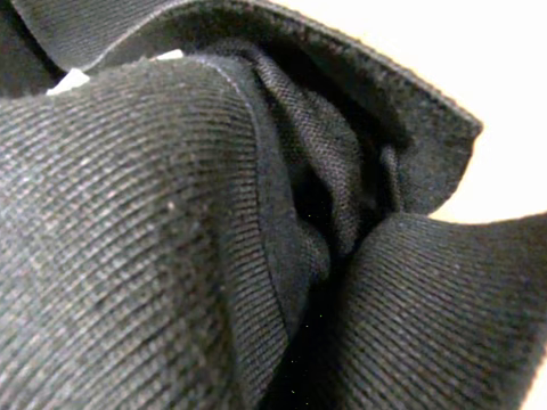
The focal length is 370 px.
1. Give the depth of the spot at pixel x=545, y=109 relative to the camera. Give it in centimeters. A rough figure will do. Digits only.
41
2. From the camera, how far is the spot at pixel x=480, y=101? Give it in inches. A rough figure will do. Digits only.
17
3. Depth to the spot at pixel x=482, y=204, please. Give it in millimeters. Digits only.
372
